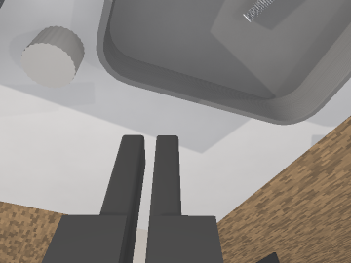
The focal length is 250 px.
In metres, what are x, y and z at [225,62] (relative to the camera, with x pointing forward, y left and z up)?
(0.184, -0.038, 0.053)

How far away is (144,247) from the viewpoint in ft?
4.590

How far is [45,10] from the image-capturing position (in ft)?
0.493

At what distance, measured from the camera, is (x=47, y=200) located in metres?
0.298

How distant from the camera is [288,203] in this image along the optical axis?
7.333ft

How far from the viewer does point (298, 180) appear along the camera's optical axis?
6.591ft

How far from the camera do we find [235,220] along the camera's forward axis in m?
2.385

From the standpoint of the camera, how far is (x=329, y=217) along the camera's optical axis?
247.6 cm

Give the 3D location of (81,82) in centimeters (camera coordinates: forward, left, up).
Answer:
(19.0, 7.3, 3.9)

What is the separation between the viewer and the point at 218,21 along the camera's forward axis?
6.31 inches
